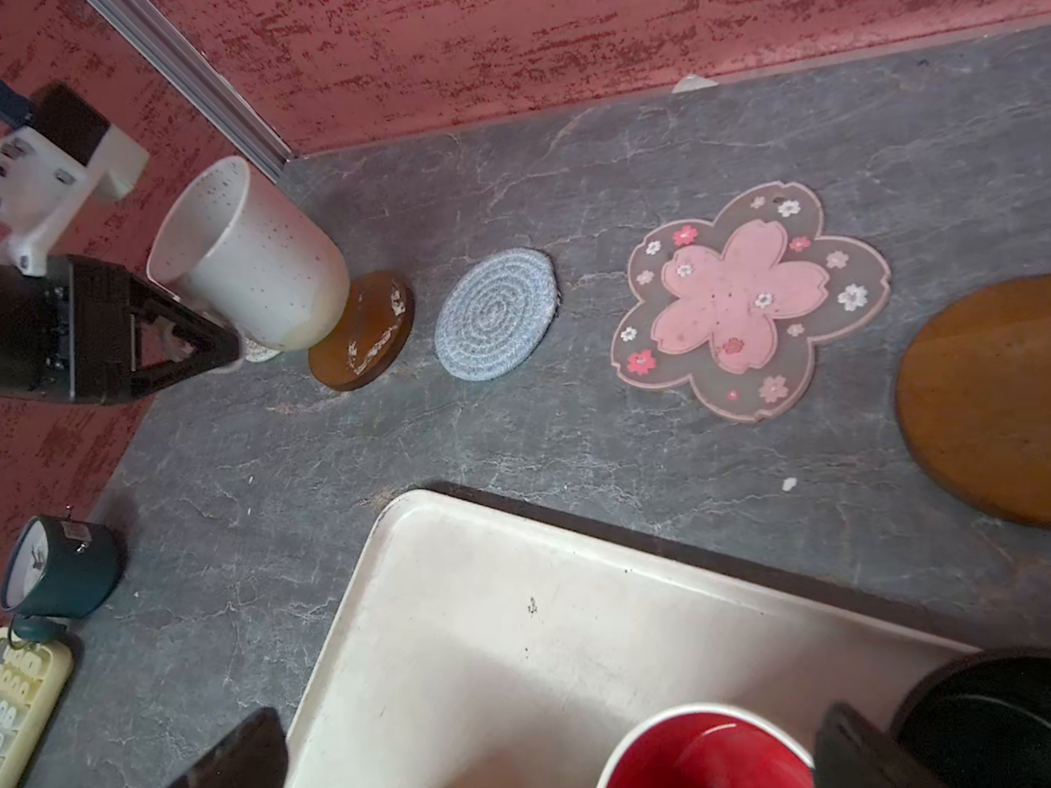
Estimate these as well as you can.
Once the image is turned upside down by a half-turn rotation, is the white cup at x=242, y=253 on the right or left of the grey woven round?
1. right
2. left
1.
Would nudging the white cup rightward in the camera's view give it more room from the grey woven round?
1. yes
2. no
2.
